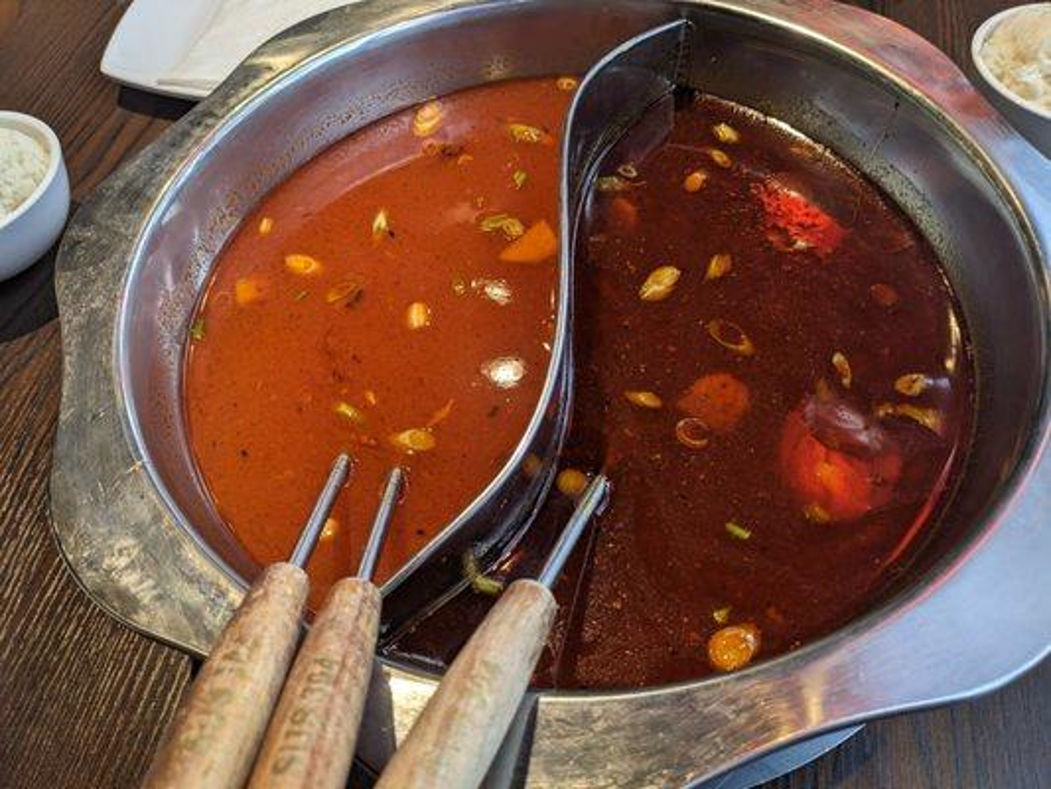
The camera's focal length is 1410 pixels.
From the lens, the orange-red broth at x=383, y=324 is about 0.542m away.
The orange-red broth at x=383, y=324 is roughly 0.132m across.
